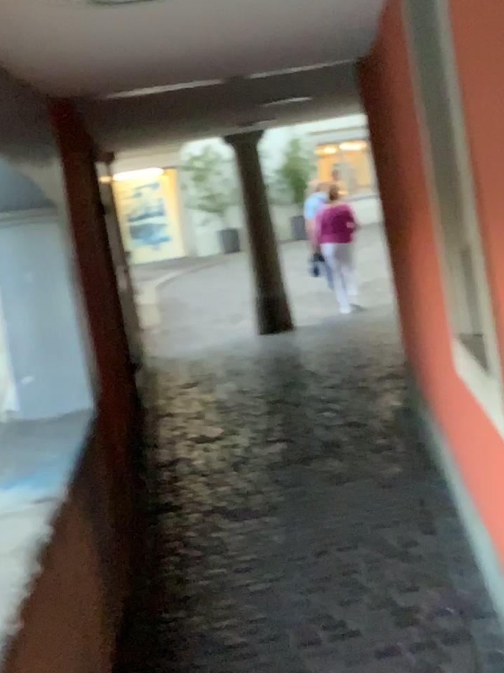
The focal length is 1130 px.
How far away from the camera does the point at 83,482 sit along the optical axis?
393cm

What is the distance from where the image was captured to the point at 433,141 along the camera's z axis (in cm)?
302

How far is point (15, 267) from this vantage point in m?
4.59

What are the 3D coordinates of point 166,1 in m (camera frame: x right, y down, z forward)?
(-0.24, -0.93, 3.09)

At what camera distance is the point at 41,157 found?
4.40 metres

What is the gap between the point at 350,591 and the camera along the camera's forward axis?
385 cm

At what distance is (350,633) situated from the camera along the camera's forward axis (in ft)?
11.5

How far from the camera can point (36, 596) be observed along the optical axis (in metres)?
2.67

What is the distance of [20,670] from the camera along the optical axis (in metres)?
2.29

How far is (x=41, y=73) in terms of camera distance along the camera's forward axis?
4.08m
